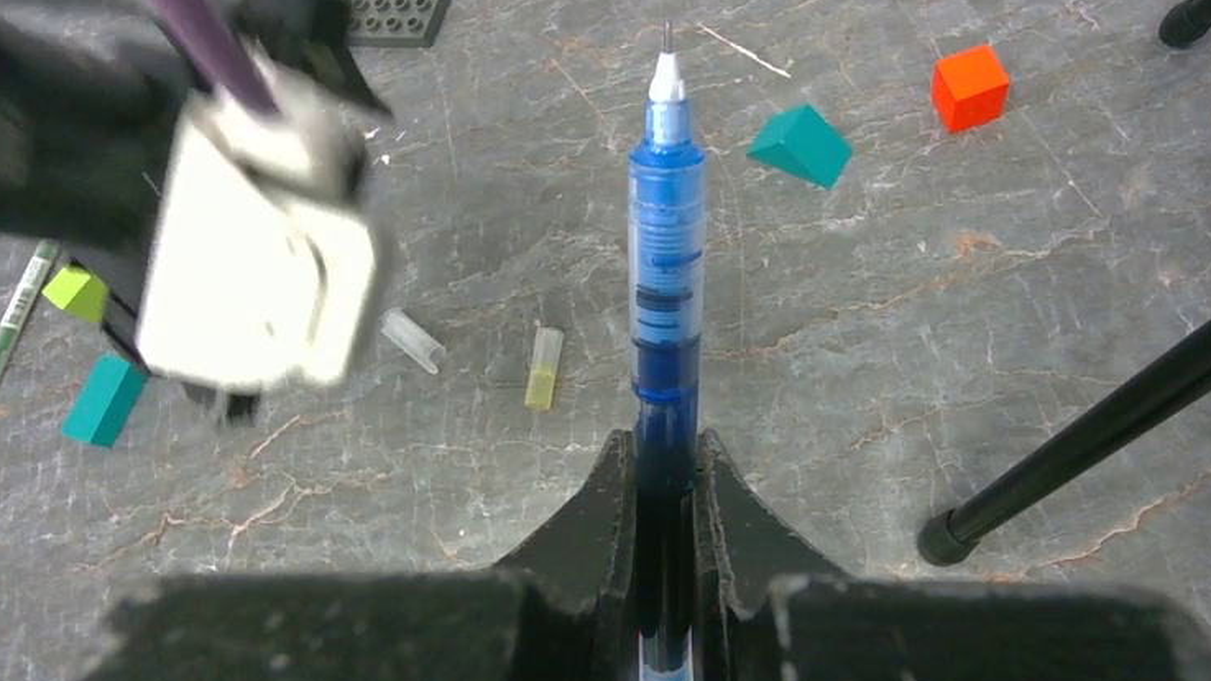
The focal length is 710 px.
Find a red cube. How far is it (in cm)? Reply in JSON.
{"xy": [970, 88], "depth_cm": 32.3}
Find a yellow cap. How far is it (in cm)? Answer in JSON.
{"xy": [547, 367], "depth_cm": 34.3}
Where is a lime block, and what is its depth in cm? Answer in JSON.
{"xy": [73, 290], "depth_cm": 41.2}
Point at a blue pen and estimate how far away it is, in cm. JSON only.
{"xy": [666, 247], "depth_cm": 8.6}
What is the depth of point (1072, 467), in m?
0.206
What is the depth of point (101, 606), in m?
0.366
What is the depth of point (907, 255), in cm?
32.9
